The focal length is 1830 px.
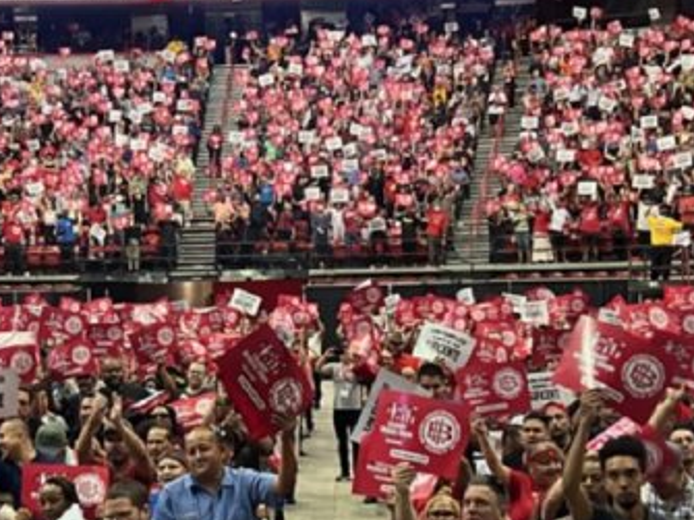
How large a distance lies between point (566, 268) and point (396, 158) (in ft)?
21.9

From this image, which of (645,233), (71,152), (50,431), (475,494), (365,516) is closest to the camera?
(475,494)

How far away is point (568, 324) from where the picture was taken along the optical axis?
24.0 metres

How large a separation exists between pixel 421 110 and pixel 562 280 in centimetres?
939

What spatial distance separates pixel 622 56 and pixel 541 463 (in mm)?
31453

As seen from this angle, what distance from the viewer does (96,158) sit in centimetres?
3853

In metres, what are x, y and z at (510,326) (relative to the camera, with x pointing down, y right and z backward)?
(0.78, 1.92, -21.47)

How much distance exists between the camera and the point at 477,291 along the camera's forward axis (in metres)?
33.4

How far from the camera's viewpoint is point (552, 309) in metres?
24.1

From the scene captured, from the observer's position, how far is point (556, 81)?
40610 millimetres

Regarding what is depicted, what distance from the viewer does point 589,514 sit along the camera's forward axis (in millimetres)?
7902

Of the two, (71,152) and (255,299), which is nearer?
(255,299)

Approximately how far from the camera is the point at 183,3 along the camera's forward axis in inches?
1949

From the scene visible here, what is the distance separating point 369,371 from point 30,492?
10.5 meters

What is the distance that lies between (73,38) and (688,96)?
18.8 m

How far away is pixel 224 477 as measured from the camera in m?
9.15

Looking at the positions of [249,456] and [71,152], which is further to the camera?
[71,152]

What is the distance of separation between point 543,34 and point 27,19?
47.7 ft

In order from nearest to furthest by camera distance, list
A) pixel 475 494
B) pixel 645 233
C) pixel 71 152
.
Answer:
pixel 475 494
pixel 645 233
pixel 71 152

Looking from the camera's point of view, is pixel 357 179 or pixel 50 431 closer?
pixel 50 431

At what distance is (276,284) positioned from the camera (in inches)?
1335

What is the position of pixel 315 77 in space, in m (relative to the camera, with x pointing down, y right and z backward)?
(-4.30, -0.74, -43.28)

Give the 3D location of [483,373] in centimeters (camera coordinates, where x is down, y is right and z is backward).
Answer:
(75, 90, -1201)
